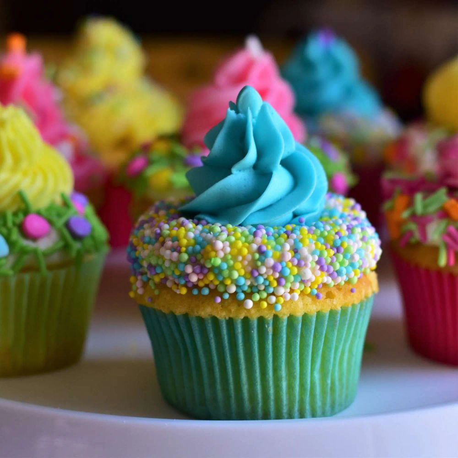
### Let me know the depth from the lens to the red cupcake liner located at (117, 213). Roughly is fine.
Somewhere near 45 cm.

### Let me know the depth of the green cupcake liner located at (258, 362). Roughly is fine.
Somewhere near 28 cm.

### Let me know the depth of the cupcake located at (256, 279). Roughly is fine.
Somewhere near 27 cm.

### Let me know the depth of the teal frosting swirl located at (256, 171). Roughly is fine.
Somewhere near 29 cm.

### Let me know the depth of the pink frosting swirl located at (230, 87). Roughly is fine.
Somewhere near 40 cm.

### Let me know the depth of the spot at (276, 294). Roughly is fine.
Somewhere near 27 cm.

